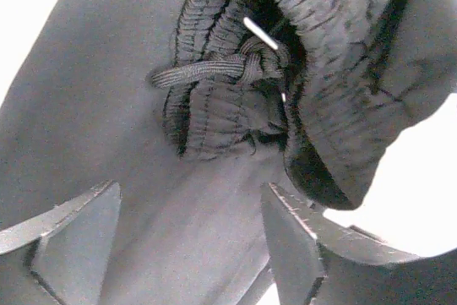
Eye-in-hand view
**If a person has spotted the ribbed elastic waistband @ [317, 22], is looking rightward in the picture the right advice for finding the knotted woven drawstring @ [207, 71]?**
no

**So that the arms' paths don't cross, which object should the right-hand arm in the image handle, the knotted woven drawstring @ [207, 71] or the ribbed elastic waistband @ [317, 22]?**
the ribbed elastic waistband

